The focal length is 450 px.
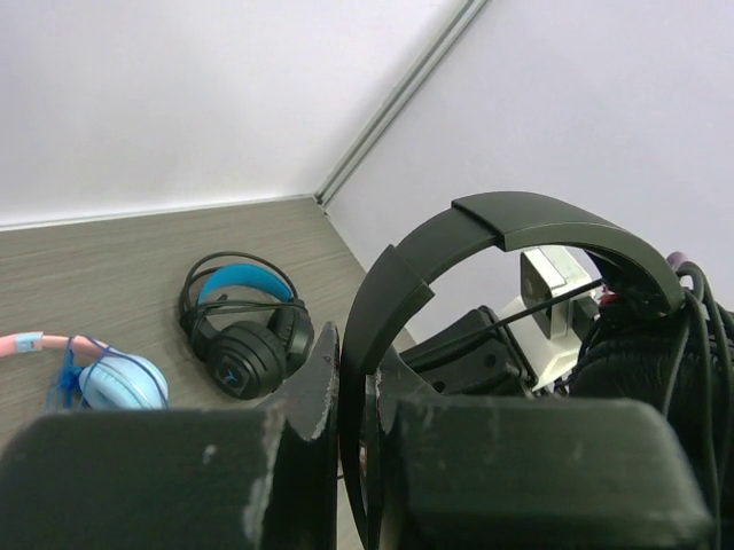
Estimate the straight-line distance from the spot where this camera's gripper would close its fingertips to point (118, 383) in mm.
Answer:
389

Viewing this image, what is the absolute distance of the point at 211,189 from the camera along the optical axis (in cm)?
74.4

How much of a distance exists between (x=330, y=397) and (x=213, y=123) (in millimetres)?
623

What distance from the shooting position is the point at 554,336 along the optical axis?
247mm

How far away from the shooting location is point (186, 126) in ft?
1.961

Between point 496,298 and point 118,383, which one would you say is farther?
point 496,298

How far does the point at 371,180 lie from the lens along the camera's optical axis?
3.038 feet

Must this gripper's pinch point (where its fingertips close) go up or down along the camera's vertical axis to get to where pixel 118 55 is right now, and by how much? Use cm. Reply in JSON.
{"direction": "up", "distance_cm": 24.8}

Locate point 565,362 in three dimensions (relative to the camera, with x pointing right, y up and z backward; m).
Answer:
(0.111, -0.048, -0.251)

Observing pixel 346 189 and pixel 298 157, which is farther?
pixel 346 189

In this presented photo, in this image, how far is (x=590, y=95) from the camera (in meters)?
0.663

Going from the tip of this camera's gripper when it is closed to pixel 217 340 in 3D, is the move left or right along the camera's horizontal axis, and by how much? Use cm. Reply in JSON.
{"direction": "left", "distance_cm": 17.8}

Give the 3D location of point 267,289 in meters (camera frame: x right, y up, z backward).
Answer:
(-0.153, -0.018, -0.689)

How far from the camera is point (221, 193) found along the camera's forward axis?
30.36 inches

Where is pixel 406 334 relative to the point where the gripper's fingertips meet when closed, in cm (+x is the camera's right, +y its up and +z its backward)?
(7.9, -9.3, -73.5)

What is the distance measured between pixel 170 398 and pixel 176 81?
1.238 ft

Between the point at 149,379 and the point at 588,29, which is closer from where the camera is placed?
the point at 149,379

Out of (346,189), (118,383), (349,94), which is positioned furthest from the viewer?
(346,189)

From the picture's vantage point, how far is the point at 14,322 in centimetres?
48.4

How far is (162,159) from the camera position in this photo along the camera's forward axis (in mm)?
619

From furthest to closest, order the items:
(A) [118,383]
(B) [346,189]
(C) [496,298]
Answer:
(B) [346,189]
(C) [496,298]
(A) [118,383]

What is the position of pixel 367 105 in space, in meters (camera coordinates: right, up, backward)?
(-0.001, 0.315, -0.826)

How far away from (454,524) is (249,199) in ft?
2.782

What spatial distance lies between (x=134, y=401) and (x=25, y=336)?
0.437ft

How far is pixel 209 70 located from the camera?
0.545 m

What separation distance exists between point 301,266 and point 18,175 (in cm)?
42.3
